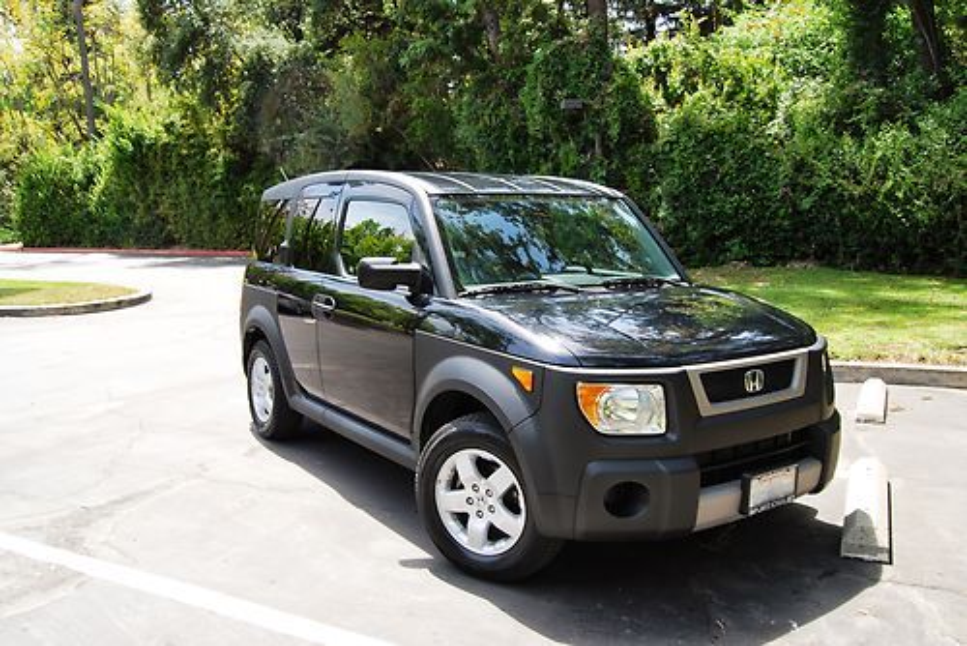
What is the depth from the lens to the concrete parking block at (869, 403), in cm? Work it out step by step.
Edge pixels: (871, 377), (871, 423)
Physical size across the line of sight ≈ 34.7 cm
Apparent size = 423 − 377 = 46 px
Focal length ≈ 870 px
Depth = focal length × physical size ÷ apparent size = 870 × 34.7 ÷ 46 = 656.3 cm
